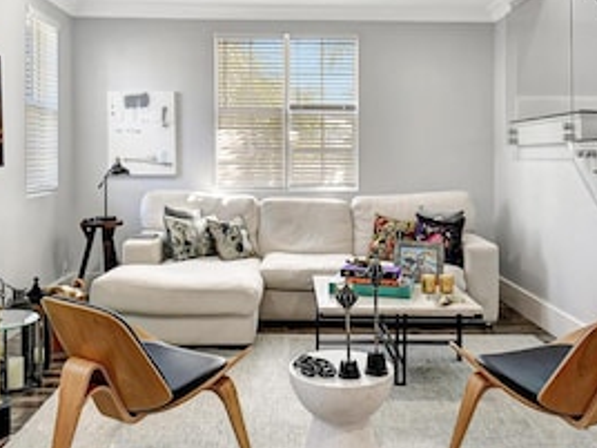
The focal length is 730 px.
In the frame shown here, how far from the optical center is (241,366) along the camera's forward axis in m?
4.44

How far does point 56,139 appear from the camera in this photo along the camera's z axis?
5806 millimetres

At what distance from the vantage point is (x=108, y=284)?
4743 mm

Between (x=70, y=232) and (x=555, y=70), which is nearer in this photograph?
(x=555, y=70)

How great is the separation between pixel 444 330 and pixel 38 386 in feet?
8.34

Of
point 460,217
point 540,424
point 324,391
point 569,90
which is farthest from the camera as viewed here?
point 460,217

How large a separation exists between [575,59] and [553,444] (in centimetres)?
249

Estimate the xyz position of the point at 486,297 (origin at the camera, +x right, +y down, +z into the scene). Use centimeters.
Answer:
(135, 51, 535)

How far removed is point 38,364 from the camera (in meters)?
4.18

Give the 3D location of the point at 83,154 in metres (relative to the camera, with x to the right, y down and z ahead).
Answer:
(-1.89, -0.62, 6.34)

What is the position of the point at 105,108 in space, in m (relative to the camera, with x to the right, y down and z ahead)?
(-1.69, -1.03, 6.30)

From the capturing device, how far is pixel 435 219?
18.4 ft

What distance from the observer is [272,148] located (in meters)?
6.48

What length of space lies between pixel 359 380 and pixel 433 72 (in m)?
4.35

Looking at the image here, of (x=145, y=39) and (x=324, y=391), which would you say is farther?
(x=145, y=39)

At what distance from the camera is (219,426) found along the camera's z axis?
3508 mm

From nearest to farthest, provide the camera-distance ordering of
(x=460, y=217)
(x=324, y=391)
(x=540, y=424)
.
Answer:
(x=324, y=391) → (x=540, y=424) → (x=460, y=217)

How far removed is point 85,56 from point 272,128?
5.78 ft

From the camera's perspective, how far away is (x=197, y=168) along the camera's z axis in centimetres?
644

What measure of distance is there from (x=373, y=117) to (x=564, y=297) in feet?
7.71

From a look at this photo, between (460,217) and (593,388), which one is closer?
(593,388)

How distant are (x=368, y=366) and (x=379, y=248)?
2.80m

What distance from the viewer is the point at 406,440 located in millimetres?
3361
